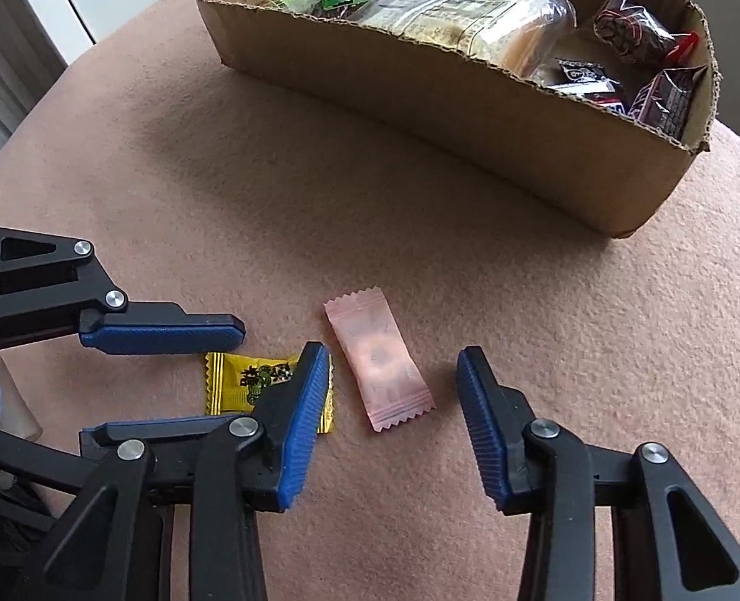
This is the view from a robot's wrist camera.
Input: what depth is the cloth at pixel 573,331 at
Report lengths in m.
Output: roughly 0.128 meters
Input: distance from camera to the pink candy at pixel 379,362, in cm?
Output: roughly 12.9 centimeters
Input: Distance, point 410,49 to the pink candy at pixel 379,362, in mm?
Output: roughly 105 millimeters
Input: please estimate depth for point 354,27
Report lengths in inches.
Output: roughly 4.3 inches
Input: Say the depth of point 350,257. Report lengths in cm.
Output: roughly 14.8 centimeters
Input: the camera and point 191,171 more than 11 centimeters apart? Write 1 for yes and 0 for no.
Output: 1
